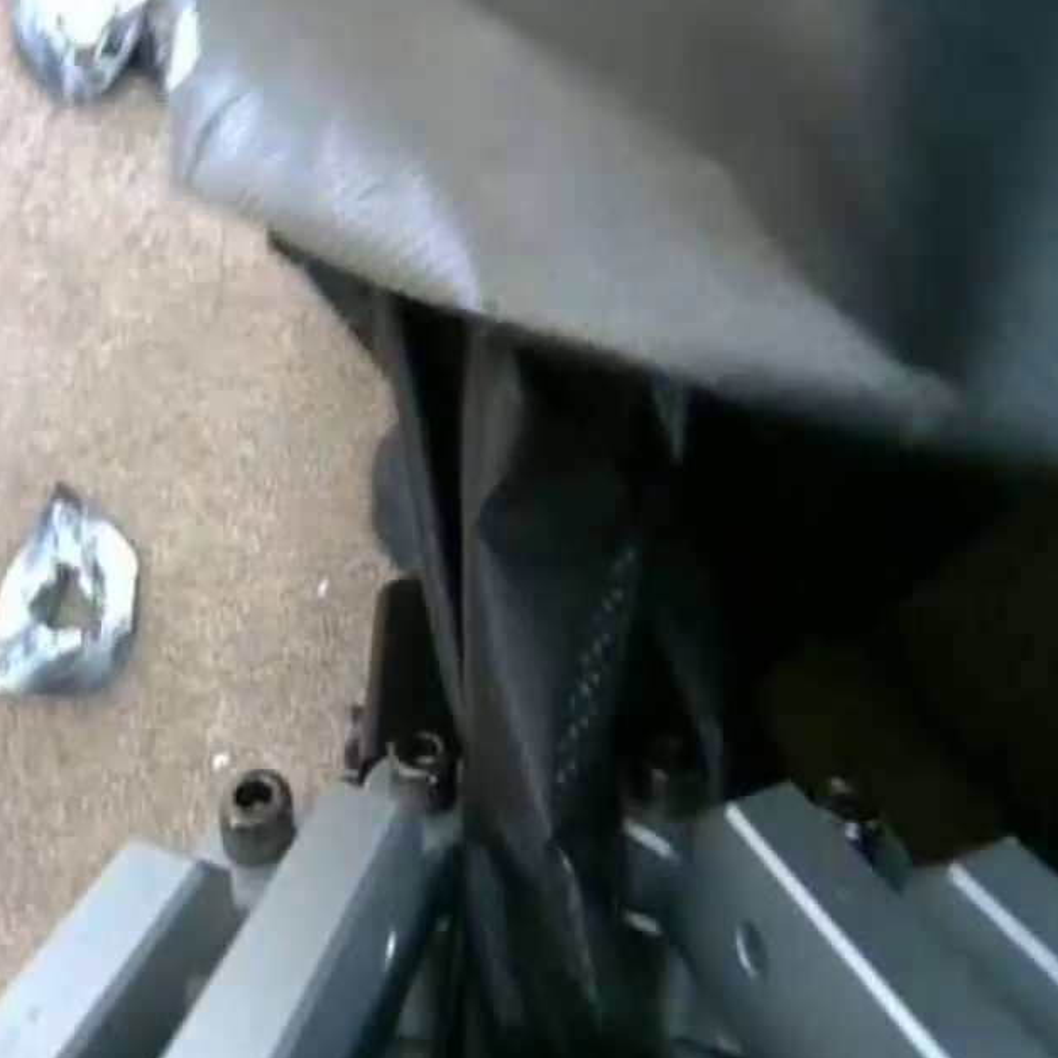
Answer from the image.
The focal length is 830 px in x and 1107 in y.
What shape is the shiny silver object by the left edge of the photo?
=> It is an irregular, crumpled lump with a dark hollow near its middle.
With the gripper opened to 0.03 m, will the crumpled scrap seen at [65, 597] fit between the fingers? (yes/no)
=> No.
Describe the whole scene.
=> A grey metal gripper at the bottom of the view has dark, folded material between its jaws. A large grey, smooth-looking piece of material fills the upper right, with deep shadow beneath it. Shiny, crumpled silver objects lie on a speckled tan surface to the left.
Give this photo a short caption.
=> Robot gripper holding dark, folded material
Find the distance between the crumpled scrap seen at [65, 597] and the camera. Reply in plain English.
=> 0.314 m from the camera.
